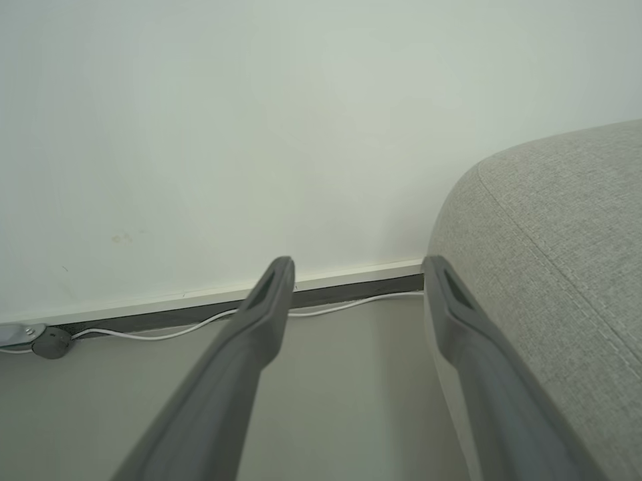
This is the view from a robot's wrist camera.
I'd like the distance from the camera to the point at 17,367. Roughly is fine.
592 millimetres
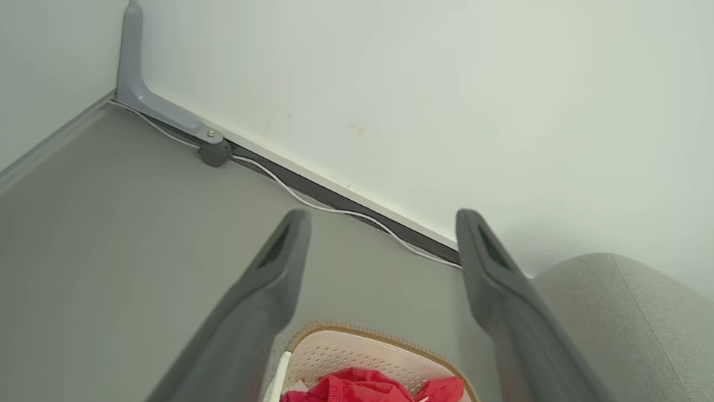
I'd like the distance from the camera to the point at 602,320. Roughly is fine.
526 millimetres
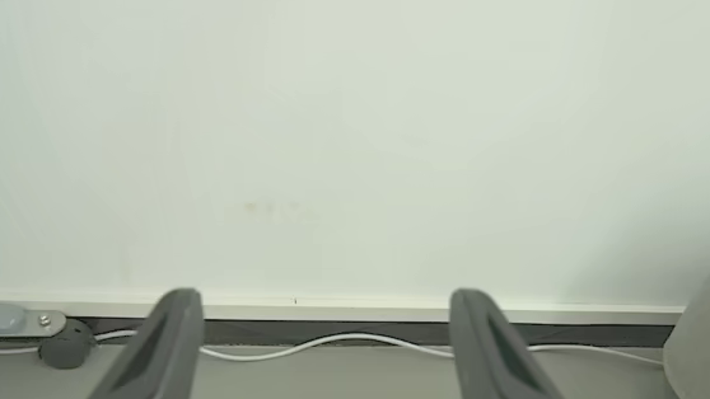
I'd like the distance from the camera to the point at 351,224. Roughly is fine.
667 millimetres
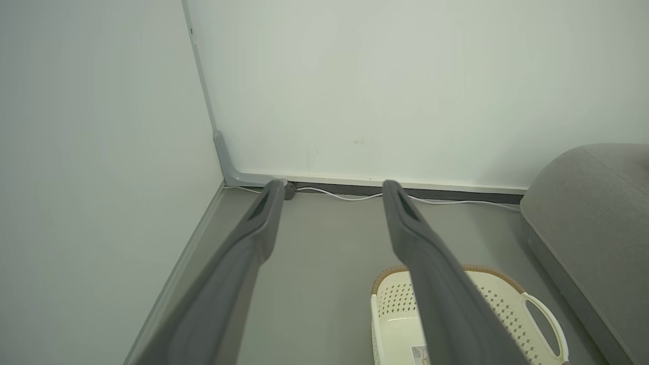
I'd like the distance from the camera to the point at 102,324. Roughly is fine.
324 millimetres
